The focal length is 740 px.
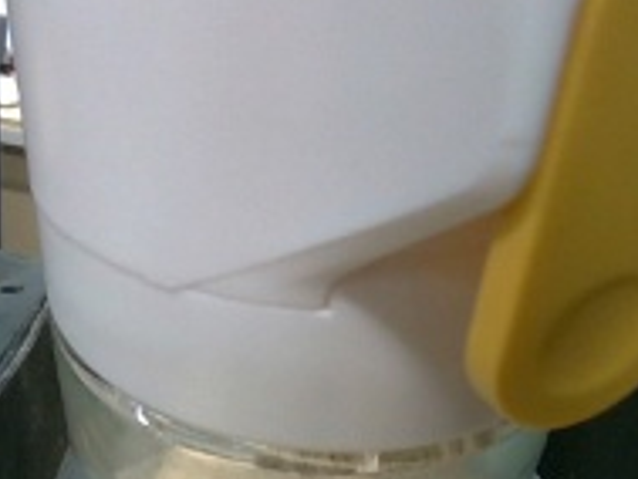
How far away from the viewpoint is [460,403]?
63 millimetres

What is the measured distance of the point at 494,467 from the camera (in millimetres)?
70

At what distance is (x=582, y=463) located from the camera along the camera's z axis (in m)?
0.090

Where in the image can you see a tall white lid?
(305, 116)

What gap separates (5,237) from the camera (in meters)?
1.637

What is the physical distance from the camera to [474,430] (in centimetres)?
6.6

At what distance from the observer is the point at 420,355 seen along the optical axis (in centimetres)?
5.9
